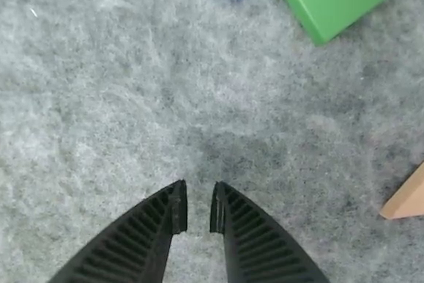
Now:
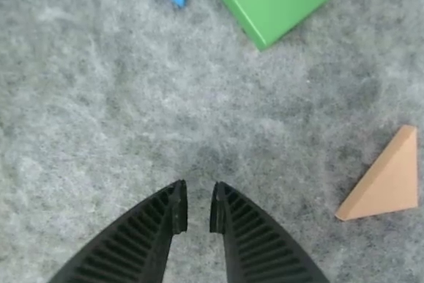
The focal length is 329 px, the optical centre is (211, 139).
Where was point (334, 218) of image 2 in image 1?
[377, 215]
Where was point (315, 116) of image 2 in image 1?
[366, 114]
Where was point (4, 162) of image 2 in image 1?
[61, 147]
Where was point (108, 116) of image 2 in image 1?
[162, 107]
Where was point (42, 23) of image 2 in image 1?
[101, 11]
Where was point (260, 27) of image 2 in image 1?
[320, 22]
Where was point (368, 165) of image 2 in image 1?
[416, 165]
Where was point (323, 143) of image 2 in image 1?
[372, 141]
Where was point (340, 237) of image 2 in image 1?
[381, 235]
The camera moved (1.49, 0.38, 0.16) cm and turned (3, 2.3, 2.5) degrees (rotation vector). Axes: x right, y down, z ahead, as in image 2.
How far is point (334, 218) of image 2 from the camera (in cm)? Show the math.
Match in image 1: (377, 215)
Lens distortion: small
With the camera's turn undone = (377, 215) rotated by (-3, -2.3, -2.5) degrees = (366, 225)
Parallax in x = 366 - 334 = 32 px
Pixels from centre = 366 - 211 = 155 px
Depth = (focal length · move right - pixels from centre · move ahead) / parallax = (329 · 1.49 - 155 · 0.16) / 32 = (490.21 - 24.8) / 32 = 465.41 / 32 = 14.5 cm
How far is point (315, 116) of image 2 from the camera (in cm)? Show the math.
Match in image 1: (366, 114)
Lens distortion: small
With the camera's turn undone = (366, 114) rotated by (-3, -2.3, -2.5) degrees = (349, 125)
Parallax in x = 349 - 315 = 34 px
Pixels from centre = 349 - 211 = 138 px
Depth = (focal length · move right - pixels from centre · move ahead) / parallax = (329 · 1.49 - 138 · 0.16) / 34 = (490.21 - 22.08) / 34 = 468.13 / 34 = 13.8 cm
